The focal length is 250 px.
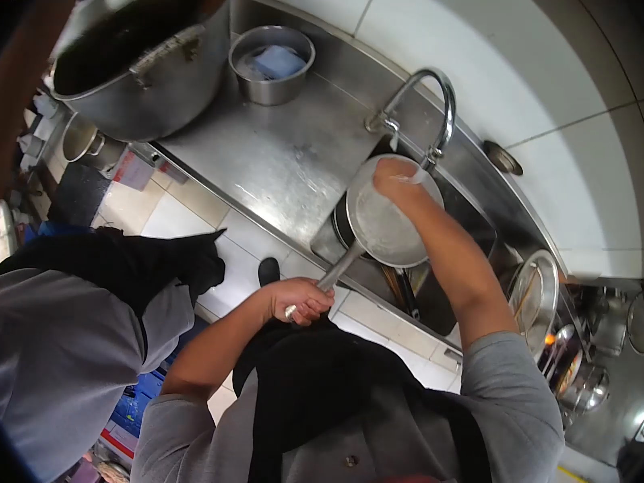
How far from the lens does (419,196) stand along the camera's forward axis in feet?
1.263

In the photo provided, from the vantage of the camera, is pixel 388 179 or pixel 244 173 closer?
pixel 388 179

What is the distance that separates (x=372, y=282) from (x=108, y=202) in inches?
65.80

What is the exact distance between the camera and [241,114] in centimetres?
49.1

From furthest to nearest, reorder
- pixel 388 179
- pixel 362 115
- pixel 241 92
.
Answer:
pixel 362 115
pixel 241 92
pixel 388 179

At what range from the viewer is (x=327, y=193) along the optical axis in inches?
20.44

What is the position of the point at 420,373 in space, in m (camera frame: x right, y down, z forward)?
(0.619, 0.847, 1.329)

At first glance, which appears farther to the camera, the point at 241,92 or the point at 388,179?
the point at 241,92

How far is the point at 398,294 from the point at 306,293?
446mm

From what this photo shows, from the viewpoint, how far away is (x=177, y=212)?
1.168 m

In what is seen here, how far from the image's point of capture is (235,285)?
1.256m

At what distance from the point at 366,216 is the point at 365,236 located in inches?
2.27

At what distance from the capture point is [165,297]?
0.401m

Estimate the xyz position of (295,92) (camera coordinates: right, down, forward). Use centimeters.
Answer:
(-6.5, -35.2, 50.6)

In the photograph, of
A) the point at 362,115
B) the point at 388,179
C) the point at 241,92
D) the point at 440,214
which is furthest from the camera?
the point at 362,115

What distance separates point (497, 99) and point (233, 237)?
129.7 cm

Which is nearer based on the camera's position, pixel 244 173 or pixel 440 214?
pixel 440 214

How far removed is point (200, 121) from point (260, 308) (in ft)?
1.390

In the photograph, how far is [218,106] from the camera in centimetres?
46.9

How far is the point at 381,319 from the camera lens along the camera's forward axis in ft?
4.746

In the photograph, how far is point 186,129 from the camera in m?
0.456

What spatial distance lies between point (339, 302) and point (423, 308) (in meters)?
0.512

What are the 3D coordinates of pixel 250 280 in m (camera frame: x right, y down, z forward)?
(-0.388, 0.211, 1.285)
